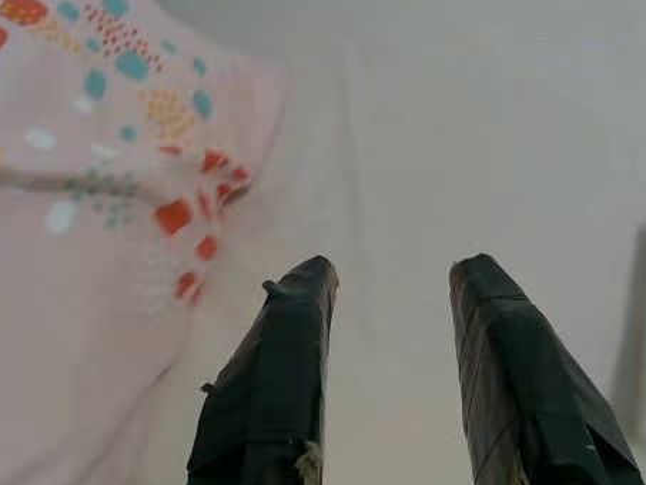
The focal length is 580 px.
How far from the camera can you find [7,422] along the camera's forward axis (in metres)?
0.299

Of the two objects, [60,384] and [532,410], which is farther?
[60,384]

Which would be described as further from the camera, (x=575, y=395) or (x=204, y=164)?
(x=204, y=164)

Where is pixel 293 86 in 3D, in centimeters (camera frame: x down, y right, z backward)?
(-19.1, -3.7, -69.4)

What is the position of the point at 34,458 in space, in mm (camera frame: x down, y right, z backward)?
(111, -149, -306)

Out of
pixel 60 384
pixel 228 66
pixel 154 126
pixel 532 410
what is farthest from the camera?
pixel 228 66

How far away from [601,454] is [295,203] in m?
0.500

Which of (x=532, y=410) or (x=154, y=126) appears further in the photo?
(x=154, y=126)

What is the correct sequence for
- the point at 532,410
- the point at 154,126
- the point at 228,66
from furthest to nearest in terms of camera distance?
the point at 228,66 → the point at 154,126 → the point at 532,410

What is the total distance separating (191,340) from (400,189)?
0.239 m

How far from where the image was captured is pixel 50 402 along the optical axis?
0.323m

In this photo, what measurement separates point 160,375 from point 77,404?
0.341 ft

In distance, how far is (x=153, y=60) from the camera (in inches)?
19.49

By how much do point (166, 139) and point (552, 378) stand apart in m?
0.440

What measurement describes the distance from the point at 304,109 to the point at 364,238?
0.213m

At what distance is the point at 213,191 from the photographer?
515 millimetres

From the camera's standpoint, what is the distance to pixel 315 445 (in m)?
0.066

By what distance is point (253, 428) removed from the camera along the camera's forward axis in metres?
0.066

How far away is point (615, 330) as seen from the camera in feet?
1.414

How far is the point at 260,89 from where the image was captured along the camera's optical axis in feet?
2.148

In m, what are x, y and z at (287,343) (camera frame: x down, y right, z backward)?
(0.013, -0.005, -0.077)

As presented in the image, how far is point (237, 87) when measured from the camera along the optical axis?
603 mm

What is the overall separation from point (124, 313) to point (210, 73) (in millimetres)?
269
